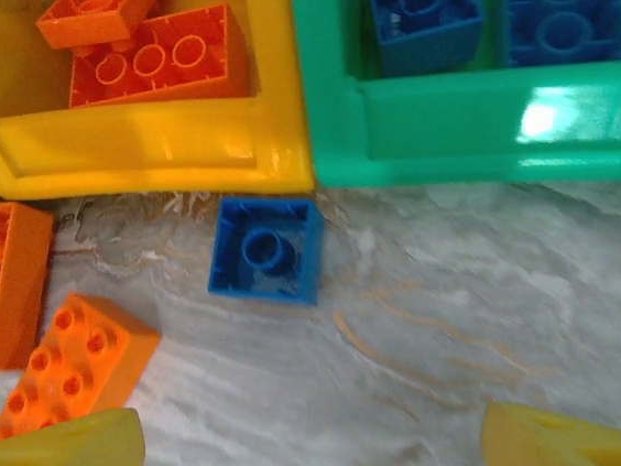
Q: How do I reposition the tool tip sideways and up or down so it's aimed at the red-orange lego @ (1,238)? No need to be exact.
A: Move the gripper 12 cm left and 1 cm up.
Q: So is the yellow-orange bin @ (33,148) closer to the fingertips, or the blue brick @ (268,238)?
A: The blue brick is the closer one.
Q: Along the gripper's forward direction, how far do the fingertips have left to the red-orange lego @ (1,238)? No need to be exact.
A: The red-orange lego @ (1,238): 8 cm.
